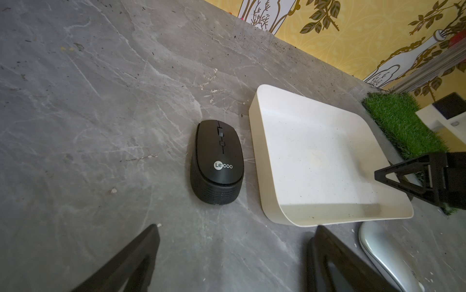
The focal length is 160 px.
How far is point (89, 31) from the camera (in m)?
0.214
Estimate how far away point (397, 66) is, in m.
0.630
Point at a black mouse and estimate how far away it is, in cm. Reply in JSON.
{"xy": [217, 163], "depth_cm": 16.7}
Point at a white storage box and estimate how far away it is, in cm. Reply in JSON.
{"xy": [319, 155], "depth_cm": 29.2}
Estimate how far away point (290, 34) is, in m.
0.500
